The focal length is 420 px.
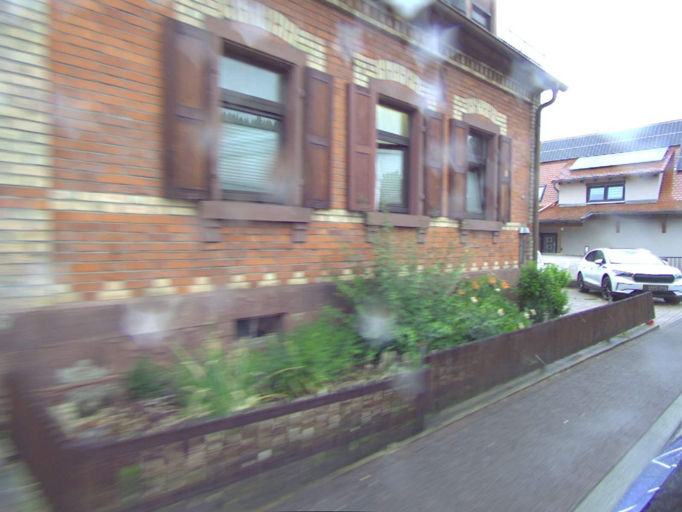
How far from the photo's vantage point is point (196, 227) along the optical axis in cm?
395

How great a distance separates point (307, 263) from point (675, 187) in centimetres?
2299

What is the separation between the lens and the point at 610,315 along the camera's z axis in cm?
618

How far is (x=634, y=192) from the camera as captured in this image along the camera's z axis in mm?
21683

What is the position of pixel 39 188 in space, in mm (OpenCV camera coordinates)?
(-2245, -480, 3062)

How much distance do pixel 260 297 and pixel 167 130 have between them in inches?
70.5

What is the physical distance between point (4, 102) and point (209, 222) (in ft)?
5.70

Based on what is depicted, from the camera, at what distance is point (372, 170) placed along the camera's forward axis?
5.50m

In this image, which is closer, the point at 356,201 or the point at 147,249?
the point at 147,249

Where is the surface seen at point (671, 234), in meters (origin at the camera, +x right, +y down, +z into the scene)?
(15.26, -0.97, 20.12)

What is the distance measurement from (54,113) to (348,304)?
3.46m

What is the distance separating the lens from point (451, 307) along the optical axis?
16.2 ft

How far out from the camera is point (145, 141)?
3.59 meters

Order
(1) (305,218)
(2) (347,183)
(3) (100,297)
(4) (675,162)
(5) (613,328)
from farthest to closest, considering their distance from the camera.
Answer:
(4) (675,162) → (5) (613,328) → (2) (347,183) → (1) (305,218) → (3) (100,297)

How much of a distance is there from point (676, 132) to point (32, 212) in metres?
28.1

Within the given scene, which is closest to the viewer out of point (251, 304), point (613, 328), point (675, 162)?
point (251, 304)

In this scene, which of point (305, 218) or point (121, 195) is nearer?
point (121, 195)

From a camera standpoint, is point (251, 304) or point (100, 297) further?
point (251, 304)

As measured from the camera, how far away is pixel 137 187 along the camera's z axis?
11.8 ft

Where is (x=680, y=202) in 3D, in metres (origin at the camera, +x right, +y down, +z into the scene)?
(15.32, -2.34, 19.67)

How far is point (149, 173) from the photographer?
364 cm

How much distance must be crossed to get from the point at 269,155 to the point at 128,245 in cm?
186

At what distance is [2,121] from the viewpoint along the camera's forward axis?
2907 millimetres
